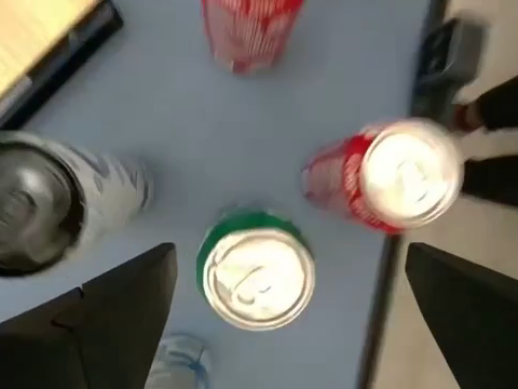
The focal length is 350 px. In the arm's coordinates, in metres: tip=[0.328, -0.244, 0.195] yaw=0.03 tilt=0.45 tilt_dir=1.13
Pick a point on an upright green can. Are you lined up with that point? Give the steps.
Upright green can: pixel (257, 275)
Where the gripper would land: (253, 243)
Error right in the picture ≈ 0.003 m
Error up in the picture ≈ -0.015 m
Picture right, in the arm's axes = (cos(yaw), sin(yaw)) = (cos(0.03), sin(0.03)) = (1.000, 0.030)
Picture up, in the arm's axes = (-sin(yaw), cos(yaw)) = (-0.030, 1.000)
Move = error right × picture right + error up × picture up = 0.003 × (1.000, 0.030) + (-0.015) × (-0.030, 1.000) = (0.003, -0.015) m
New position = tip + move = (0.328, -0.244) + (0.003, -0.015) = (0.331, -0.259) m
Length of the move = √(0.003² + (-0.015)²) = 0.015 m
Lined up (within 0.02 m)? 0.015 < 0.02, so yes
